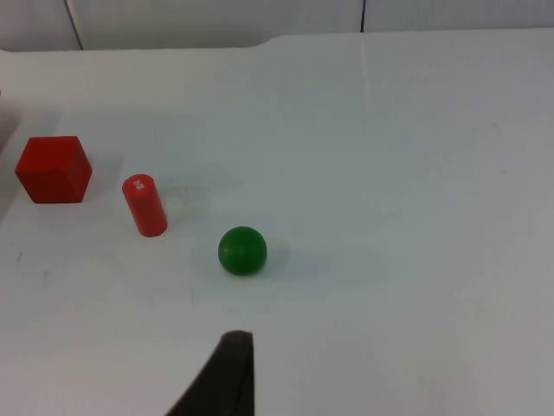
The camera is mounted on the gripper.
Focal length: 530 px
Question: how wide would u say the cylinder at pixel (x=144, y=204) is
Answer in a sentence.
Answer: I'd put it at 1.2 inches.

Question: Need depth of the green ball at pixel (x=241, y=250) from the camera. Tell me briefly.
Answer: About 17.9 inches.

Question: Planning a pinch grasp on the green ball at pixel (x=241, y=250): how wide is it? Tell me briefly.
Answer: 1.7 inches or so.

Question: Camera-to-cube at pixel (x=54, y=170) range? Answer in a sentence.
Answer: Its depth is about 20.0 inches.

